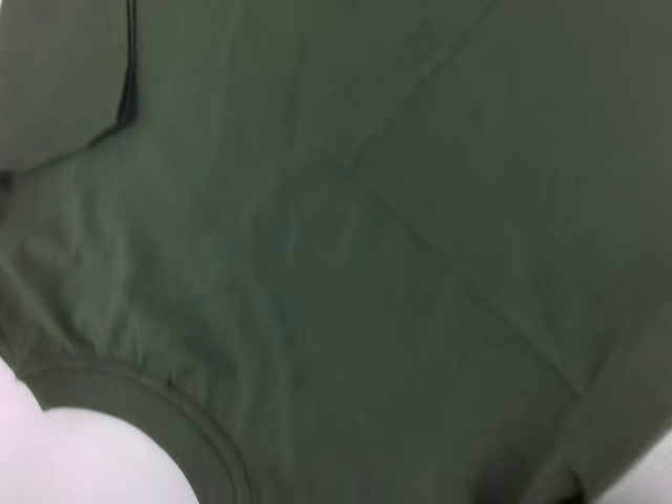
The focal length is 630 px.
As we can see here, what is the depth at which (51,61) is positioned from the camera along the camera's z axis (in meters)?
0.40

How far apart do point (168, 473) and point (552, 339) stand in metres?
0.19

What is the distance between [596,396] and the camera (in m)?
0.20

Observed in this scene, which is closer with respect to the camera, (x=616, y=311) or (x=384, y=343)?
(x=616, y=311)

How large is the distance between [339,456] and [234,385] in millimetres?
60

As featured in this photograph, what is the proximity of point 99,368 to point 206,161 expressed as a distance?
122 mm

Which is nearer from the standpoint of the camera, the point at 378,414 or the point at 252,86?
the point at 378,414

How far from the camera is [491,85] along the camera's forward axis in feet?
0.74

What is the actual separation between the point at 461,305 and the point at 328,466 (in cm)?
8.2

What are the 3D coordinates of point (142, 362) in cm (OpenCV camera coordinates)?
(-9.8, 5.3, 31.2)

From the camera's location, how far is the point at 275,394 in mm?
263

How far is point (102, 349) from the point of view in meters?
0.33

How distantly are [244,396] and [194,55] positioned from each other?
6.82 inches

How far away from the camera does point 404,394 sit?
0.23 meters

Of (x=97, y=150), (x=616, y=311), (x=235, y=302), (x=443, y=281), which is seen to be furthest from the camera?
(x=97, y=150)

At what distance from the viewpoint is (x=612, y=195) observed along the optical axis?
0.646ft

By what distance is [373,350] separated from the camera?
23.9 cm

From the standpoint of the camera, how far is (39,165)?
1.279 feet

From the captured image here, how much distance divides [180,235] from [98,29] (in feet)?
0.49

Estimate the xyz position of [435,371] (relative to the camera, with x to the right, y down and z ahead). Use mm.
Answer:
(33, 41, 224)

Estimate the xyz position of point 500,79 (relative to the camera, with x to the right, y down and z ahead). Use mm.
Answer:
(55, -61, 224)

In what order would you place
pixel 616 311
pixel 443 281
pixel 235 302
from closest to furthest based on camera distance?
1. pixel 616 311
2. pixel 443 281
3. pixel 235 302
